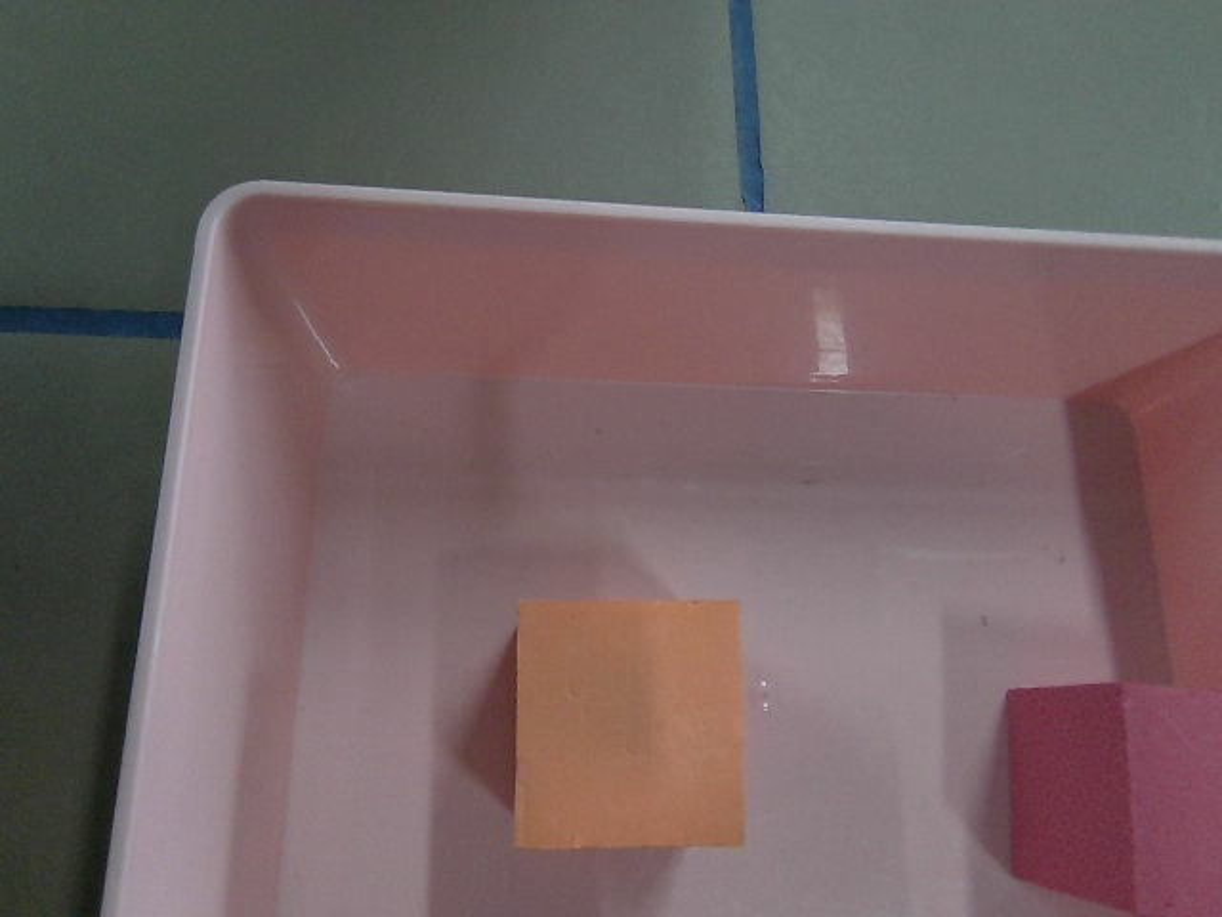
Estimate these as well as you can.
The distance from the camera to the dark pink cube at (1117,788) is 0.253 m.
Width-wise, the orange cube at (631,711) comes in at 0.059 m.
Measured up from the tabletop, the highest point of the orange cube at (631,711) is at 0.064 m.
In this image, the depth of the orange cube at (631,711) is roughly 0.235 m.
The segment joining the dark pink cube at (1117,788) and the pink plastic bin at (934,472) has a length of 0.120 m.
